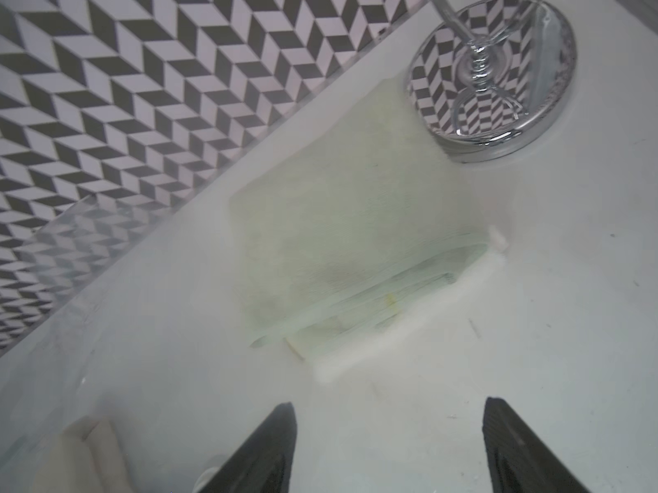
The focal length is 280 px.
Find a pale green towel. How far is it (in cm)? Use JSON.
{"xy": [358, 226], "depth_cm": 22.6}
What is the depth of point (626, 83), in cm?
21.4
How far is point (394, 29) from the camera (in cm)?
32.6
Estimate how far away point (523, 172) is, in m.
0.228
